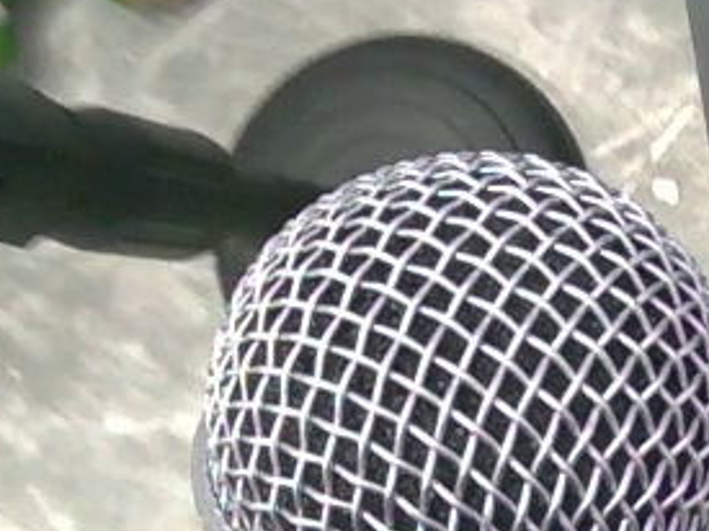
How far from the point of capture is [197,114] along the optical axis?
0.356 metres

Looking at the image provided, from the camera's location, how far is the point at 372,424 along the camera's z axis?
0.293 feet

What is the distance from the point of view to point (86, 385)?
37.0 cm

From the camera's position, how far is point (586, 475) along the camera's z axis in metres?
0.088

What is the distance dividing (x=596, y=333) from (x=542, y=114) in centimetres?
21.5

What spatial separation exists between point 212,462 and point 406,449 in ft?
0.067

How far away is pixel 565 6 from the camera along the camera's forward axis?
307 millimetres

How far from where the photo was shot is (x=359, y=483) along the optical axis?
0.089 meters

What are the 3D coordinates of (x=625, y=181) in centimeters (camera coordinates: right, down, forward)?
(7.3, -2.3, 29.8)

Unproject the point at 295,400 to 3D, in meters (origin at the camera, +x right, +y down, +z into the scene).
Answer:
(-0.005, 0.011, 0.094)

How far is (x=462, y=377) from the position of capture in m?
0.089

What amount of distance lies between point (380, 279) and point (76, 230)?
0.336ft

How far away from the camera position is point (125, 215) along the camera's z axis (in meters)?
0.192

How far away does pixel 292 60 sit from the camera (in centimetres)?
34.2

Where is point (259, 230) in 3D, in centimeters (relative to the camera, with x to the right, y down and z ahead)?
(-1.8, -0.6, 23.3)

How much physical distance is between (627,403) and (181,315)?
276mm
